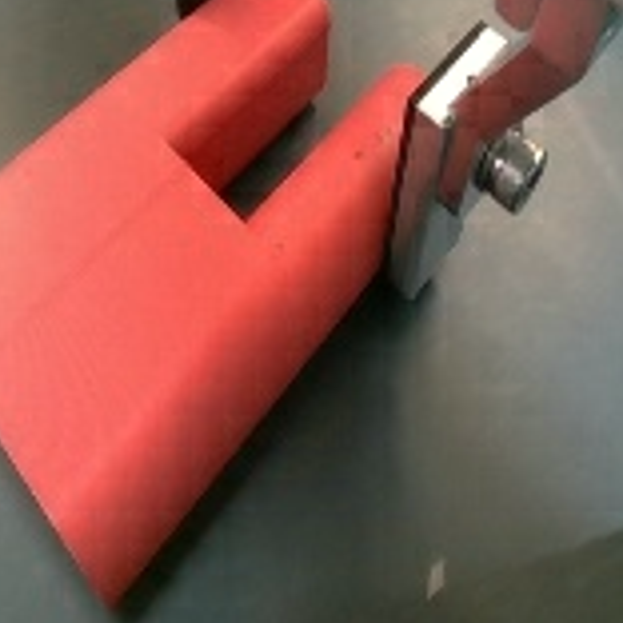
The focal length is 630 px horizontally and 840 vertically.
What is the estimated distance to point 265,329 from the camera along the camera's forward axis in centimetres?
11.7

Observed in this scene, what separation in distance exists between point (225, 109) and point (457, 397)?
69 millimetres

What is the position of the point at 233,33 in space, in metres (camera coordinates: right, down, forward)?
(-0.018, -0.049, 0.144)

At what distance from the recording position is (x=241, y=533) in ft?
0.386

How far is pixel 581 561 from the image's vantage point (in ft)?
0.356

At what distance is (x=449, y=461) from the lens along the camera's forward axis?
12.6 centimetres

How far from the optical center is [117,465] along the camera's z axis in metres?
0.103

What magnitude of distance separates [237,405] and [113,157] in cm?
4.7

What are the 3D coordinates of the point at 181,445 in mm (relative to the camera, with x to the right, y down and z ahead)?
(-23, 17, 109)

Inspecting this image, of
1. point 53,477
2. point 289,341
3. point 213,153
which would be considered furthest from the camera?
point 213,153

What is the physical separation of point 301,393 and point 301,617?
0.033 m

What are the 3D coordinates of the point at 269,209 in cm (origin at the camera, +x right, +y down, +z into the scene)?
(-0.9, -1.6, 12.7)

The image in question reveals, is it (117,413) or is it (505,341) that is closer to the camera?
(117,413)

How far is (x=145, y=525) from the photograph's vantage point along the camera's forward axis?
10.7cm

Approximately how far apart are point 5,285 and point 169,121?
0.042m

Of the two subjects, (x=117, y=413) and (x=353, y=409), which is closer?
(x=117, y=413)

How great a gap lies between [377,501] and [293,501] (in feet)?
0.053

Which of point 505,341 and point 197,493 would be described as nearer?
point 197,493

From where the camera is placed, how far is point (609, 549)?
0.362 ft

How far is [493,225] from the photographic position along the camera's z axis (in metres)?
0.152

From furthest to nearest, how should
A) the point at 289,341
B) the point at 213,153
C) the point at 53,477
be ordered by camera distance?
the point at 213,153 → the point at 289,341 → the point at 53,477

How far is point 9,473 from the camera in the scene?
0.391ft

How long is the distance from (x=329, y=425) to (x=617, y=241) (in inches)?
3.12
